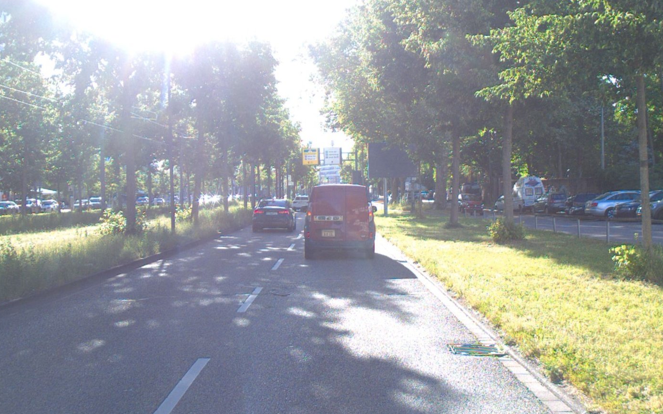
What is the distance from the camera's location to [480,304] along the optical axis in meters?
10.4

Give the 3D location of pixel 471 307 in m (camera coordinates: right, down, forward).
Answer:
(1.90, 1.31, 10.44)

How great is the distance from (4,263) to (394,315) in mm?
6370

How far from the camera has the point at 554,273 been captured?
43.1 feet

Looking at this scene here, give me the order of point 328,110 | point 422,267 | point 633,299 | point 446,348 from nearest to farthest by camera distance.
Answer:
point 446,348, point 633,299, point 422,267, point 328,110

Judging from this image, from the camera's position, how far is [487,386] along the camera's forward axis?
6.24 m

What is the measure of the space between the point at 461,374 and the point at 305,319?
10.7 feet

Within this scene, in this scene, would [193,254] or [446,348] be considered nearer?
[446,348]

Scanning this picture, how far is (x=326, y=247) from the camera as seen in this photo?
1799 centimetres

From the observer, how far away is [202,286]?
1345 centimetres

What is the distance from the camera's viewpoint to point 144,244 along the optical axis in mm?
18860

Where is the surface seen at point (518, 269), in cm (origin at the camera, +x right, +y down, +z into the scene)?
(338, 108, 1384)

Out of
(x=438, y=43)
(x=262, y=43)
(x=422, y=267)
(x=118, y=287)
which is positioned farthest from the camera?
(x=262, y=43)

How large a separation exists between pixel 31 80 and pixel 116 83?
2440cm

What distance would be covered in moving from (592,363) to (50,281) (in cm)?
863

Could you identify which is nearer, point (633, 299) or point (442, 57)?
point (633, 299)

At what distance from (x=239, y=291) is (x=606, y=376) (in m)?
7.44

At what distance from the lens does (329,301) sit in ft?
37.4

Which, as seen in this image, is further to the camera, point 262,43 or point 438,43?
point 262,43

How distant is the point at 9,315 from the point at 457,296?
20.7 feet

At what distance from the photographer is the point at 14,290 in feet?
35.9

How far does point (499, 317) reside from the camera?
929 centimetres

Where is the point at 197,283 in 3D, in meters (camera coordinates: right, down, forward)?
(-2.41, 1.31, 13.91)
